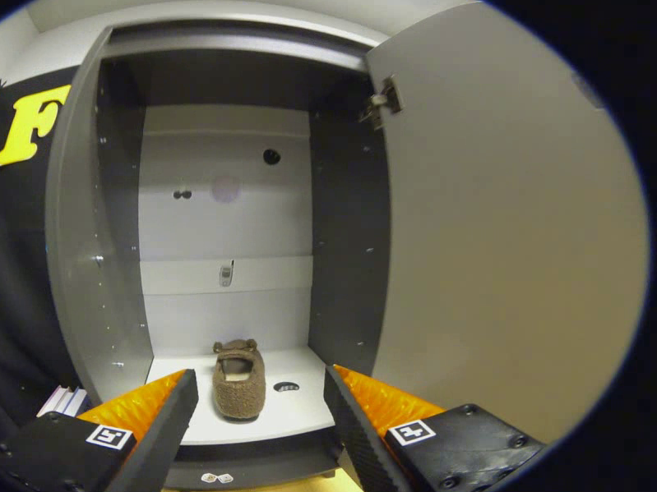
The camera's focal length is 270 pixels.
How much further from the lens than the spot at x=115, y=249 is the spot at x=37, y=303?
8.2cm
Which is farther from the spot the photo was taken from, the spot at x=296, y=305 or the spot at x=372, y=348?
The spot at x=296, y=305
Please give distance of the spot at x=215, y=191 from the spot at x=166, y=391.
43.4cm
Give me the depth of the spot at x=166, y=391.
9.5cm
Depth to the spot at x=215, y=191, please.
45.7cm
